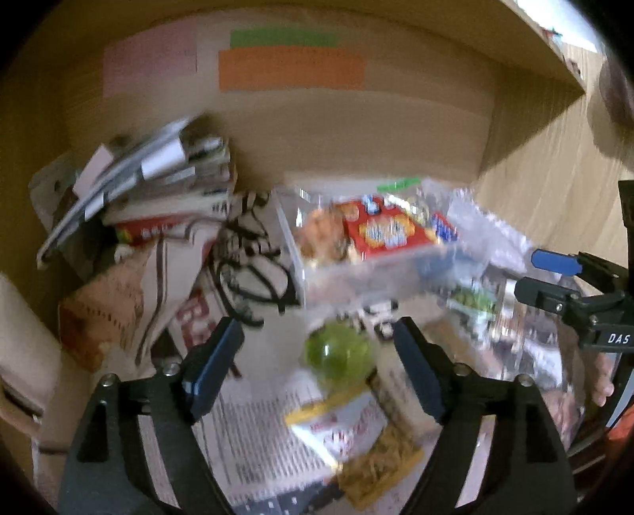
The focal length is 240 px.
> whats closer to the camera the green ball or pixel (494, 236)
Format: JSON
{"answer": "green ball"}
